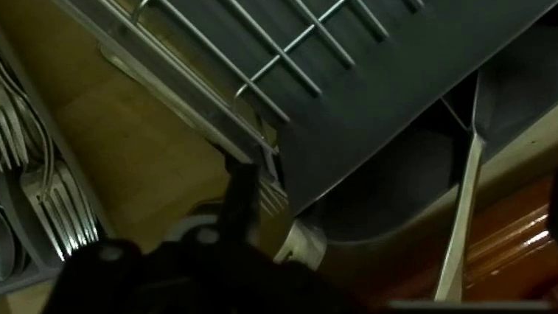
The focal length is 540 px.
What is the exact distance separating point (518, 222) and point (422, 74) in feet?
0.410

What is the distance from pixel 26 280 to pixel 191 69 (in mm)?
216

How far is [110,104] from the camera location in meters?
0.408

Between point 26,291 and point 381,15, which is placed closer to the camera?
point 381,15

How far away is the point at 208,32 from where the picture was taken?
34.7 centimetres

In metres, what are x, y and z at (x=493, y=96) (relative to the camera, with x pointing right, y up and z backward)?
(0.126, 0.036, -0.312)

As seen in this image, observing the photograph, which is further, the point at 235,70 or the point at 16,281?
the point at 16,281

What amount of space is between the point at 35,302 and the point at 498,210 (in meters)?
0.394

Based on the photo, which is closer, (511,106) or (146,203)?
(511,106)

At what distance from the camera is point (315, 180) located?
0.301 meters

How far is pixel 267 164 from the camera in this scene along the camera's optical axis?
34.7cm

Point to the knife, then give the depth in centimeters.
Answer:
[463,216], 27.7 centimeters

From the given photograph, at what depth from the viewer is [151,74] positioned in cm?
30.3

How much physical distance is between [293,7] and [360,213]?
0.459 ft

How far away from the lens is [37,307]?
49.4 centimetres

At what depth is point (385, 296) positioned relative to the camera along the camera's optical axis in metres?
0.359

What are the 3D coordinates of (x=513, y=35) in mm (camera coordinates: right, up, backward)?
(116, 60, -260)

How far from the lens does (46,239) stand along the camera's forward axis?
1.378 feet
